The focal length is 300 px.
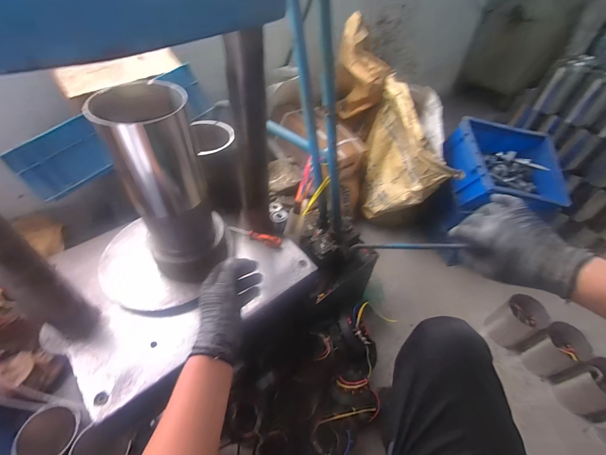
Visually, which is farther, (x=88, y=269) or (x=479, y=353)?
(x=88, y=269)

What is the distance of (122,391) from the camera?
48.4 cm

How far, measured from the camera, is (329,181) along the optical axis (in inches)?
29.24

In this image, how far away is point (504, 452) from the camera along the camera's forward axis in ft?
1.606

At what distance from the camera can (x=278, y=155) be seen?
1235mm

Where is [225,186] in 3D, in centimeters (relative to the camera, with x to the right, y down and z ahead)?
(-19.2, -10.4, 75.3)

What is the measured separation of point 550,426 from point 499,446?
0.692 meters

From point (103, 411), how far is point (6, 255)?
0.878 feet

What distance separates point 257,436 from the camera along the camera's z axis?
2.379 ft

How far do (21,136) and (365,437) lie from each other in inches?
52.51

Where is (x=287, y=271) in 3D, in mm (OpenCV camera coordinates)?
(-34, 97, 665)

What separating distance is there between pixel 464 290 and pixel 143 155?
113.5 cm

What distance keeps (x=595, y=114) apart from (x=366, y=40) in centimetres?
97.2

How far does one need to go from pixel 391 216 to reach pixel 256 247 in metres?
0.756

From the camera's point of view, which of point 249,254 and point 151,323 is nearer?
point 151,323

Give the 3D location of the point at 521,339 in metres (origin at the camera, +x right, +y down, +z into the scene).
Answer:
(0.735, 0.377, 0.996)

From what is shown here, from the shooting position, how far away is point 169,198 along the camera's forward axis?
1.608 feet

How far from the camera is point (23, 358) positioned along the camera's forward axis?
81.4 centimetres

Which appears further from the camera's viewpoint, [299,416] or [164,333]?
[299,416]

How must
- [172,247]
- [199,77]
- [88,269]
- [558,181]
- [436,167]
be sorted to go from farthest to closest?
[558,181] > [436,167] > [199,77] > [88,269] > [172,247]

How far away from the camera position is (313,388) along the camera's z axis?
0.828 metres

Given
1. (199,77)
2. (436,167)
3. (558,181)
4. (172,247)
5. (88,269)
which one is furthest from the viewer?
(558,181)

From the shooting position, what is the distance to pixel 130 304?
583mm
